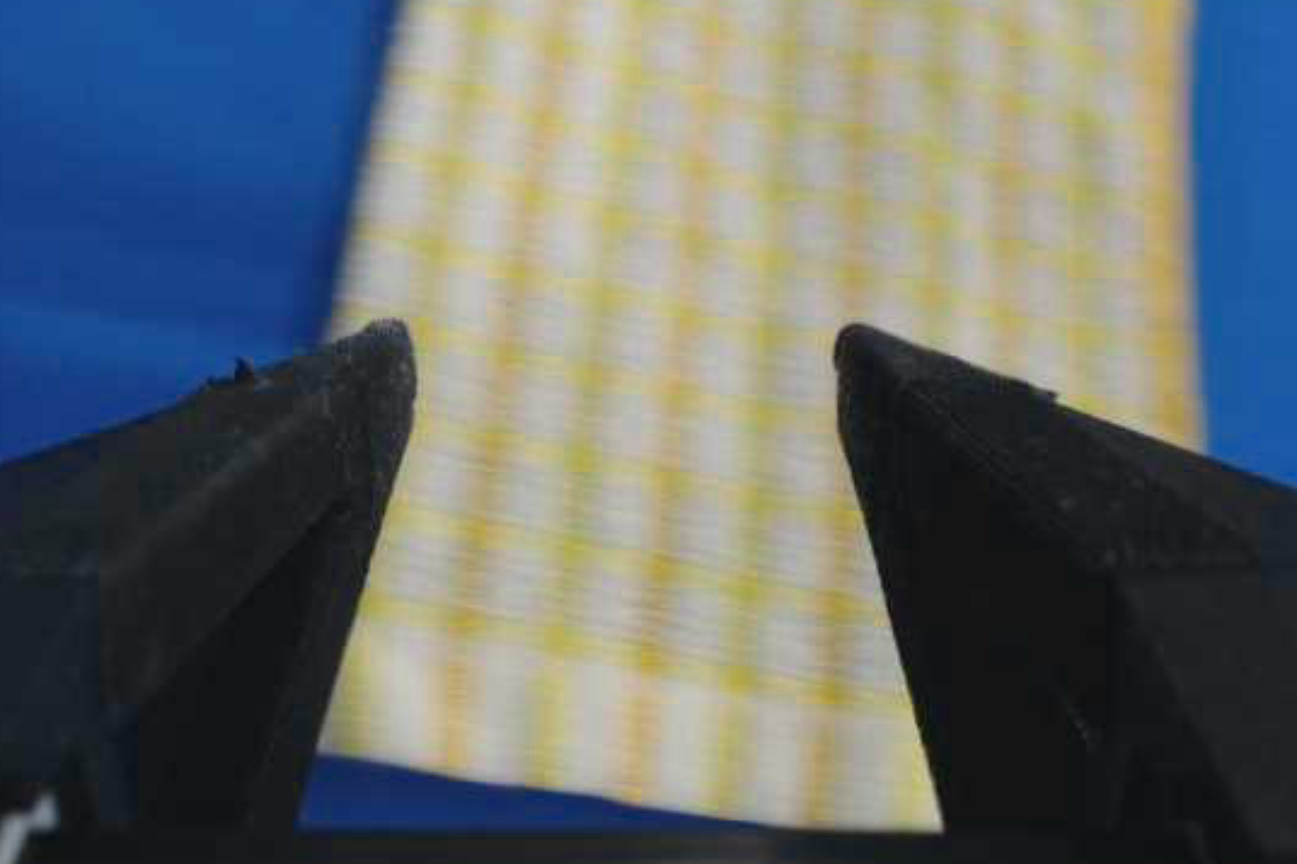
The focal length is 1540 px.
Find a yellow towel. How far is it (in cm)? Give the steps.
Location: (790, 44)
Endpoints: (345, 269), (1187, 284)
Size in pixels = √((1187 - 345)² + (284 - 269)²) = 842 px
Physical size ≈ 14.1 cm
Distance = focal length · physical size / size in pixels = 1540 · 14.1 / 842 = 25.8 cm
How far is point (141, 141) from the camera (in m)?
0.235
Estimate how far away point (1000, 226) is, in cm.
25.8
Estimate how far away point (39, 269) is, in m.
0.226
